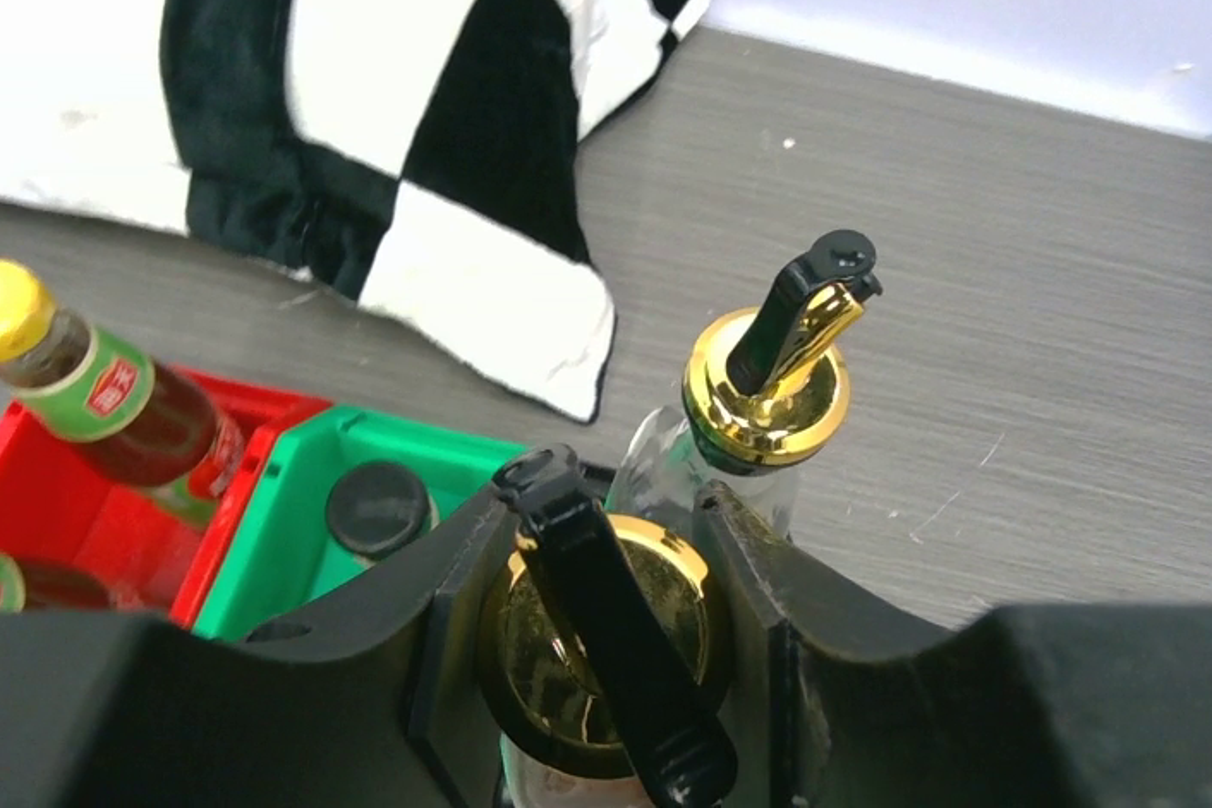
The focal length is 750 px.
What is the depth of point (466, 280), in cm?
38.6
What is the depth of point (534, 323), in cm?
40.3
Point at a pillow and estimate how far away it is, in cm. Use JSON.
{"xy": [337, 129], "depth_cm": 35.5}
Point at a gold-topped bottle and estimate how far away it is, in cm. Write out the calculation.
Pixel: (757, 417)
Endpoints: (691, 350), (839, 423)
Size in the image = √((839 − 691)² + (423 − 350)²) = 165 px
Physical size ≈ 3.4 cm
Distance = focal length × physical size / size in the image = 750 × 3.4 / 165 = 15.5 cm
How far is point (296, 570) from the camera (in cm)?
35.8
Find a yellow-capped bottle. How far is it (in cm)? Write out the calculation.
Pixel: (134, 417)
Endpoints: (51, 430), (117, 336)
Size in the image = √((117 − 51)² + (430 − 336)²) = 115 px
Physical size ≈ 4.0 cm
Distance = focal length × physical size / size in the image = 750 × 4.0 / 115 = 26.1 cm
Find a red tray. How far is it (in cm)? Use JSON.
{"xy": [38, 508], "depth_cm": 34.9}
